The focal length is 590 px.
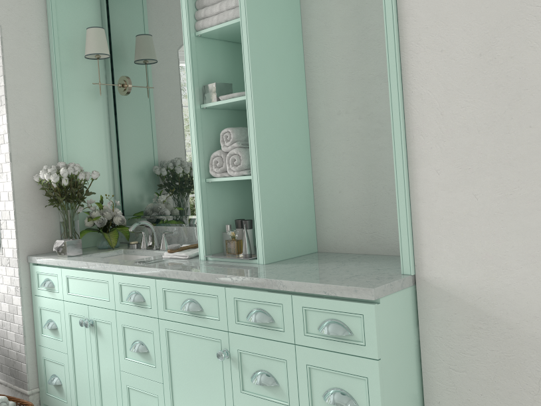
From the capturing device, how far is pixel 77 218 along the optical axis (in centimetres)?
409

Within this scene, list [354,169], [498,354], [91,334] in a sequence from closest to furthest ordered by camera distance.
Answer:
[498,354] → [354,169] → [91,334]

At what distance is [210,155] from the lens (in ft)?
10.9

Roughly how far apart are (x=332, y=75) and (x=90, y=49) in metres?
1.95

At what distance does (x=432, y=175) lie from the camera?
7.74 ft

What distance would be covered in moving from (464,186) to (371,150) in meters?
0.80

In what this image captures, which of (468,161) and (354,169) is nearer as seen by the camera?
(468,161)

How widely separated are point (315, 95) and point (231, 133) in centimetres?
51

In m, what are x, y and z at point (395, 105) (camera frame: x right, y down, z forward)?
(0.51, -0.40, 2.42)

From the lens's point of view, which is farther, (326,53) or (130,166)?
(130,166)

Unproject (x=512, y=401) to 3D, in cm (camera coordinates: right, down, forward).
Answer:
(89, 73, 223)

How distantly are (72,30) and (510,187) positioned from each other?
11.2 ft

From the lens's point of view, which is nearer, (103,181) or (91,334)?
(91,334)

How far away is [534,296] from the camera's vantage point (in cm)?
214

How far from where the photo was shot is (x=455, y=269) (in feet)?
7.65

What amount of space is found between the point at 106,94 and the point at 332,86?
213 cm

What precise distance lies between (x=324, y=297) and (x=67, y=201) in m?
2.29

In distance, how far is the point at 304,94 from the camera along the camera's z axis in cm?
325

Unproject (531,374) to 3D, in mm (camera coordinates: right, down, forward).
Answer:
(940, 617, 2178)

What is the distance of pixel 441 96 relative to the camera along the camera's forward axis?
7.56 feet

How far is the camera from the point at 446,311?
2.37 metres

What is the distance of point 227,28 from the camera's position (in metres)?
3.15

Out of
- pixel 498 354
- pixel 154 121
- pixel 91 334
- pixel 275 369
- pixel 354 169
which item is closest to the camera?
pixel 498 354
